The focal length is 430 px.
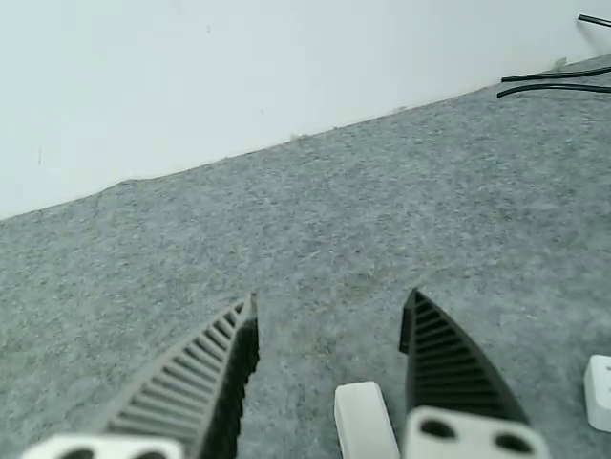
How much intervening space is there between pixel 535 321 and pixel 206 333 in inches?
8.27

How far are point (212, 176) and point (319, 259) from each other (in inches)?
6.74

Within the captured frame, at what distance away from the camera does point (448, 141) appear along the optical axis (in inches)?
16.04

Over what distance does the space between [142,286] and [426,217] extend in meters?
0.218

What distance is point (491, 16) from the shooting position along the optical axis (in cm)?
43.3

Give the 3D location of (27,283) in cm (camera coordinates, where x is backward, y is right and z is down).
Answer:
(-34.5, -22.1, 4.2)

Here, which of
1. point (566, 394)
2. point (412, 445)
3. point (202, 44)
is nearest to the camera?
point (412, 445)

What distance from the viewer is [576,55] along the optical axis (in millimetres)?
482

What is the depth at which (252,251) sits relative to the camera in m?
0.329

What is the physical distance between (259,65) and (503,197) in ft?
0.807

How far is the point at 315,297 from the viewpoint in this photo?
0.283 metres

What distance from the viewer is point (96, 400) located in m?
0.250

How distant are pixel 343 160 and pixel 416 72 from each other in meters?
0.131

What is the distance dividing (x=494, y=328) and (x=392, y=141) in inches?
9.07

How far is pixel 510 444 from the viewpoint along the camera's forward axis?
73 millimetres

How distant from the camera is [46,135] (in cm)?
39.8

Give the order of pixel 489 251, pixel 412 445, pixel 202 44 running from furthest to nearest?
pixel 202 44
pixel 489 251
pixel 412 445

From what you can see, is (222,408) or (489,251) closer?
(222,408)

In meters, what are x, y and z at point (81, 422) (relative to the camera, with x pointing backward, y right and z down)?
(-0.241, -0.124, 0.107)

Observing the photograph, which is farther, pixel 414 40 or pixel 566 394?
pixel 414 40

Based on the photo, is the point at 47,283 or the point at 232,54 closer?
the point at 47,283

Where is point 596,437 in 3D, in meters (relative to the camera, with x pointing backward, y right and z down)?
(-0.194, 0.133, 0.094)

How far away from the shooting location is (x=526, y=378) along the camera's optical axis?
22.0 cm
